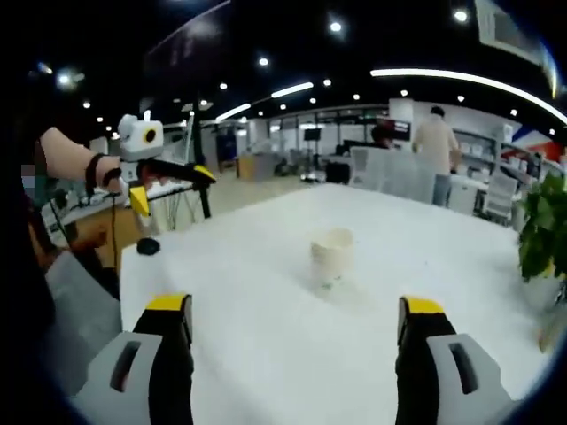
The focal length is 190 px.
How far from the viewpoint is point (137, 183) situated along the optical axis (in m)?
0.213

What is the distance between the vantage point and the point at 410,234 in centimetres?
52.1

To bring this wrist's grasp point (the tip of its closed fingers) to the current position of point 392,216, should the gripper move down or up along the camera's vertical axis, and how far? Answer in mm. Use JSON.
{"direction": "up", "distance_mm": 53}

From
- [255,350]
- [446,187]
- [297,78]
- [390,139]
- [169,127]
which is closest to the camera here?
[255,350]

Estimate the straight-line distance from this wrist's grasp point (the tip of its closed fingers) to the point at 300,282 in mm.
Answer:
240

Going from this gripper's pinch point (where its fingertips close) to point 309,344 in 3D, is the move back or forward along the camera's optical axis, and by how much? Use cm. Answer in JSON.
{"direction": "forward", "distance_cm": 9.4}

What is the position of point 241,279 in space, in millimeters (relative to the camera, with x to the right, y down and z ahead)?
(-106, 131, 364)

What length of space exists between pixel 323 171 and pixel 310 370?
5.154m

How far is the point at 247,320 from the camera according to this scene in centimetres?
26.3

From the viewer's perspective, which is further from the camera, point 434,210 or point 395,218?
point 434,210

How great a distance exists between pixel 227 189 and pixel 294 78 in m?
3.281

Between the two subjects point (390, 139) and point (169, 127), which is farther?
point (169, 127)

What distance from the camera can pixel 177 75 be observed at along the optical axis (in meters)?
2.464

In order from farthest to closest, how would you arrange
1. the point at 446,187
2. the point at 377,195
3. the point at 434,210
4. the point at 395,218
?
1. the point at 446,187
2. the point at 377,195
3. the point at 434,210
4. the point at 395,218

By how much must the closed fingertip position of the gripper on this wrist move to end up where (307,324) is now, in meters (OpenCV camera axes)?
(0.012, 0.114, 0.130)

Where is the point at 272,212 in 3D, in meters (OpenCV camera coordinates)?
(-0.079, -0.011, 0.726)

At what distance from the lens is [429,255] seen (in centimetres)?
40.0

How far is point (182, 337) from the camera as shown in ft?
0.211

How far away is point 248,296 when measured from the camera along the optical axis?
1.043 feet

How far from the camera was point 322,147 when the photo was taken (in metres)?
5.228

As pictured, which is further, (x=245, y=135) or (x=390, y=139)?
(x=245, y=135)

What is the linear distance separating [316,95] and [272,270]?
6.016 m

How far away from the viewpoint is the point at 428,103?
10.646ft

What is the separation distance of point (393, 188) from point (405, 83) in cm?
433.6

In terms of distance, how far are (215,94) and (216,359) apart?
17.889 ft

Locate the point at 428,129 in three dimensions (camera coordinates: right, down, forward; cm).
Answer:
(158.3, -100.8, 160.5)

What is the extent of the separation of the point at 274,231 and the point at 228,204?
9.970ft
